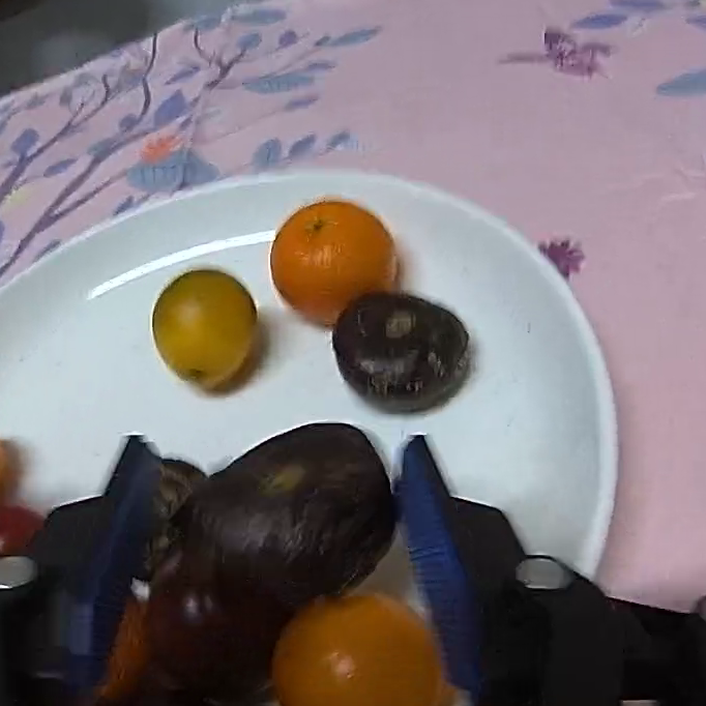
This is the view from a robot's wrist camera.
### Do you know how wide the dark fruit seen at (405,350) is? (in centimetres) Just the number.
4.3

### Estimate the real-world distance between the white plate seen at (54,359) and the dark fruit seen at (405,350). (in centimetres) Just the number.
15.5

